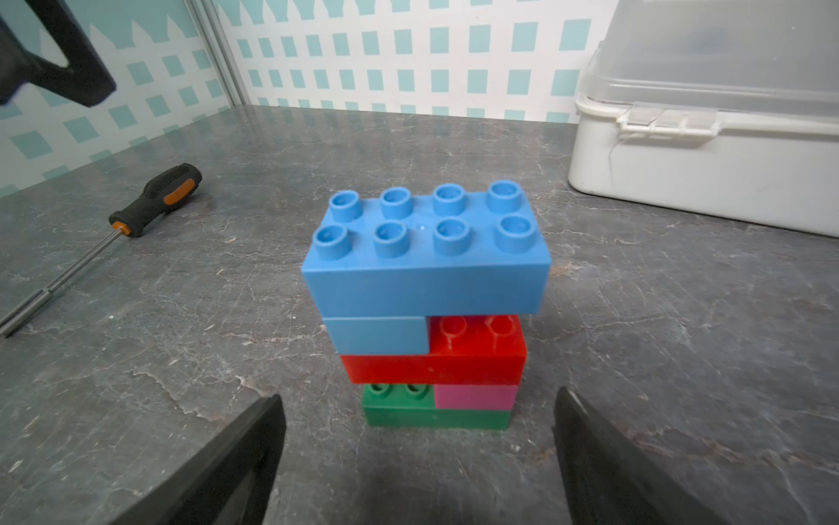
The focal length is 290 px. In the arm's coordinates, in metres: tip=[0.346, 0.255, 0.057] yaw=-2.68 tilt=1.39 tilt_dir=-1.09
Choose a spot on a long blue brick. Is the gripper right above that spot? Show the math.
Long blue brick: at (447, 252)
Spot straight below the gripper: (436, 479)
Gap right in the image ≈ 0.009 m
Gap up in the image ≈ 0.016 m
Image right, in the arm's axes = (cos(yaw), sin(yaw)) = (cos(-2.68), sin(-2.68)) = (-0.895, -0.445)
Image up, in the arm's axes = (-sin(yaw), cos(yaw)) = (0.445, -0.895)
Move = gap right * image right + gap up * image up = 0.009 * (-0.895, -0.445) + 0.016 * (0.445, -0.895) = (-0.001, -0.018) m
Goal = tip + move = (0.346, 0.255) + (-0.001, -0.018) = (0.345, 0.237) m
Distance to move = sqrt((-0.001)^2 + (-0.018)^2) = 0.018 m
Lined up (within 0.02 m)? 0.018 < 0.02, so yes
